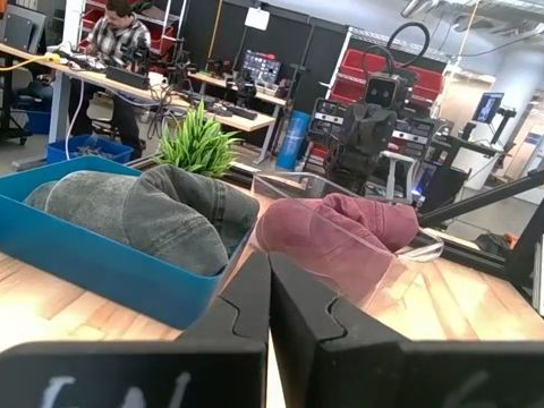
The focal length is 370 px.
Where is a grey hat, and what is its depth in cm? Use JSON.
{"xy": [170, 211], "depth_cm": 35.3}
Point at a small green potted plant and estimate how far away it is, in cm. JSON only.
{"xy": [195, 146], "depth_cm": 49.4}
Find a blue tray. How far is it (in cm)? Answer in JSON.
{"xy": [115, 271], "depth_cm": 34.1}
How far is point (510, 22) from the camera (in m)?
4.055
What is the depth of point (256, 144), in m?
4.845
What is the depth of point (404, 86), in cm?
55.8
